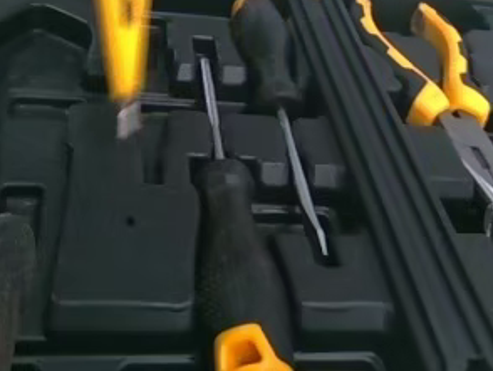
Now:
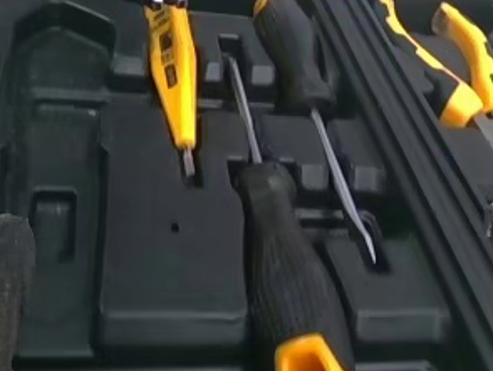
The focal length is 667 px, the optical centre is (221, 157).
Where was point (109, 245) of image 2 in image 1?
[67, 238]
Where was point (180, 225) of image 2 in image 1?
[136, 219]
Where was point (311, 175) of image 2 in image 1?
[271, 172]
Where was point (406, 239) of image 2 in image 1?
[359, 234]
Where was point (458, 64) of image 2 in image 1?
[430, 64]
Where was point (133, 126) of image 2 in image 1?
[100, 125]
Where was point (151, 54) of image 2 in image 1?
moved
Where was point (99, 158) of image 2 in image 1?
[67, 155]
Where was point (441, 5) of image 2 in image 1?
[419, 6]
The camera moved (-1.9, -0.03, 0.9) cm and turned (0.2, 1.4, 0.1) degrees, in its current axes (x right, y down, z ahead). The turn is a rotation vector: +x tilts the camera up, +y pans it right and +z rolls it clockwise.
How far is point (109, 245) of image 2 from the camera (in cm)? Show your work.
In image 1: (67, 238)
Lens distortion: small
Without the rotation = (67, 238) rotated by (-0.2, -1.4, -0.1) degrees = (50, 241)
Disparity in x = 50 − 109 = -59 px
Pixels from centre = 50 − 221 = -171 px
Depth = (focal length × move right − pixels from centre × move ahead) ÷ disparity = (667 × (-1.9) − (-171) × 0.9) ÷ (-59) = (-1267.3 − (-153.9)) ÷ (-59) = -1113.4 ÷ (-59) = 18.9 cm
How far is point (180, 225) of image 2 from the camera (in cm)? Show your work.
In image 1: (136, 219)
Lens distortion: small
Without the rotation = (136, 219) rotated by (-0.2, -1.4, -0.1) degrees = (119, 222)
Disparity in x = 119 − 180 = -61 px
Pixels from centre = 119 − 221 = -102 px
Depth = (focal length × move right − pixels from centre × move ahead) ÷ disparity = (667 × (-1.9) − (-102) × 0.9) ÷ (-61) = (-1267.3 − (-91.8)) ÷ (-61) = -1175.5 ÷ (-61) = 19.3 cm
